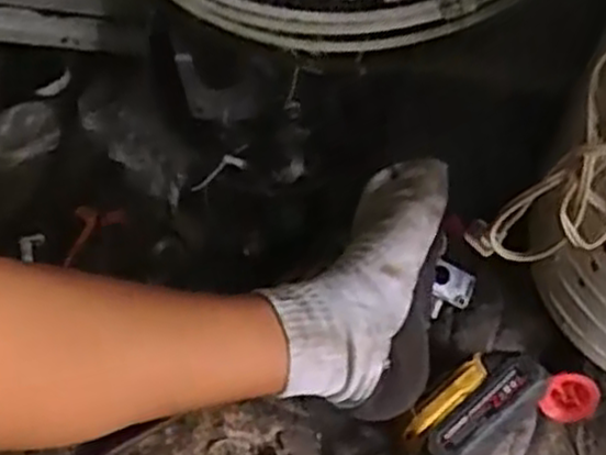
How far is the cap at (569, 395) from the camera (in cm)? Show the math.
Endpoints: (538, 401), (600, 401)
Physical size ≈ 5.0 cm
Size in the image = 600 - 538 = 62 px
Focal length ≈ 840 px
Distance from the camera = focal length × physical size / size in the image = 840 × 5.0 / 62 = 67.7 cm
